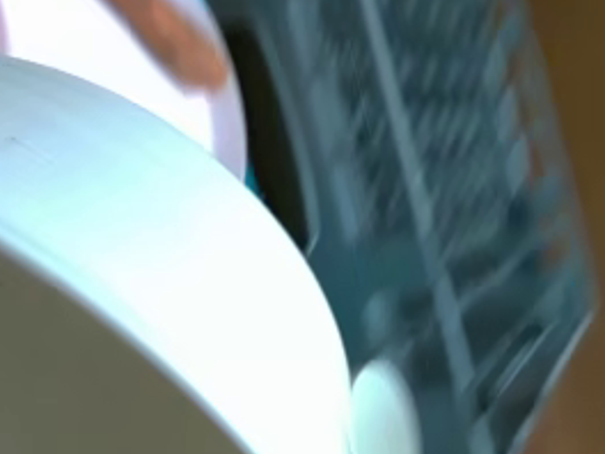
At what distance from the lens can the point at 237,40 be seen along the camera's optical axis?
1.561ft

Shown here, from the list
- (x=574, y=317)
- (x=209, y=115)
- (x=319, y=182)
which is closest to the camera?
(x=209, y=115)

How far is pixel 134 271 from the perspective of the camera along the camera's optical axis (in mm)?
72

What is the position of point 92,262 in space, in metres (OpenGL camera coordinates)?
(-0.019, -0.003, -0.069)

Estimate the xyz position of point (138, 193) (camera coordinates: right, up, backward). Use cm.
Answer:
(-1.8, 0.4, -8.3)

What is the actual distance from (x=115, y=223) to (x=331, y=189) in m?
0.388

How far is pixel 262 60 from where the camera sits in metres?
0.472

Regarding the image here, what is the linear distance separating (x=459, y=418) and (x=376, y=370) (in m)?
0.100

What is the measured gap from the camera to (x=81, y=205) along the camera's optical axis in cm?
7.4

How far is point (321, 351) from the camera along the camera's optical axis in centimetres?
9.6

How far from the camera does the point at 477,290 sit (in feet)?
2.159

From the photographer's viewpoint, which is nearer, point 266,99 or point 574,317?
point 266,99

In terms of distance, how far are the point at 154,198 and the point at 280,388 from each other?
0.083 feet

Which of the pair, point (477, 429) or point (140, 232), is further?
point (477, 429)

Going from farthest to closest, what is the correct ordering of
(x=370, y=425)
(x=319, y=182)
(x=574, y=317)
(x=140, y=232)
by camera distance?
(x=574, y=317)
(x=319, y=182)
(x=370, y=425)
(x=140, y=232)

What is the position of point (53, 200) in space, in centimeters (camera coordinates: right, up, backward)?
(-2.3, 0.2, -7.2)

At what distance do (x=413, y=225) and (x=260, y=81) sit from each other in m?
0.134

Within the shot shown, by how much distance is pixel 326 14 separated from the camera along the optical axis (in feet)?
1.476

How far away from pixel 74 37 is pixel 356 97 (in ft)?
0.553

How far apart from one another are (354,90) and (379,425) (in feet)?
0.655

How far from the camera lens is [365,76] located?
444 millimetres

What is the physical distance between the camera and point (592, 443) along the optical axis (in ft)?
3.571

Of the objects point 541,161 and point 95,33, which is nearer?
point 95,33
